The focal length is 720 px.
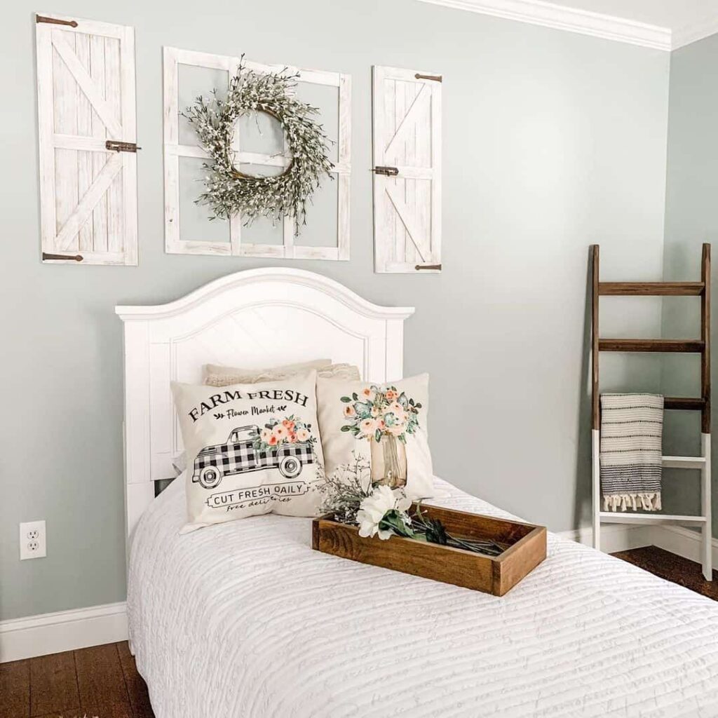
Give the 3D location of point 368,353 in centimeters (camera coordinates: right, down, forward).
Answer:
(4, -2, 297)

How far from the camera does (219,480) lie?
6.81ft

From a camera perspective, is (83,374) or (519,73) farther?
(519,73)

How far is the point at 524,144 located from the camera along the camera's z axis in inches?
132

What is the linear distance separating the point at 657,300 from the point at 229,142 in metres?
2.36

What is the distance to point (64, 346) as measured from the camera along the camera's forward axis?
2564 millimetres

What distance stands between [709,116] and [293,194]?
2.12 metres

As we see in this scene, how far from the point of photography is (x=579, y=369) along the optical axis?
357cm

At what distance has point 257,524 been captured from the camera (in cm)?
209

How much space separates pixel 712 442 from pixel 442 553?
237 centimetres

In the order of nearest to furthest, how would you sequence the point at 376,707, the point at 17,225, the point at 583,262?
the point at 376,707
the point at 17,225
the point at 583,262

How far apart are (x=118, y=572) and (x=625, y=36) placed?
11.0 ft

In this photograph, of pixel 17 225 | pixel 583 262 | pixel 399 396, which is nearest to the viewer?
pixel 399 396

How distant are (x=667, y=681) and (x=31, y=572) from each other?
217 centimetres

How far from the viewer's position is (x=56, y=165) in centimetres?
251

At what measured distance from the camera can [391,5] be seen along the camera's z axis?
9.87ft

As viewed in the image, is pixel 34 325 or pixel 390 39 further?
pixel 390 39

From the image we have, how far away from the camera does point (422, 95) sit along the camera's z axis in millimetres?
3088

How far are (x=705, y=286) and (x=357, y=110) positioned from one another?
1812mm

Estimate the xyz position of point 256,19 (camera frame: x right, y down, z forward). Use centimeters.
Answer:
(-39, -131, 277)

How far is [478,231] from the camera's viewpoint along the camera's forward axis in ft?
10.7

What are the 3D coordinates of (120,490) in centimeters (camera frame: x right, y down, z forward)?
(-90, 49, 269)

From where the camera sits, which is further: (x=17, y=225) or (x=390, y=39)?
(x=390, y=39)
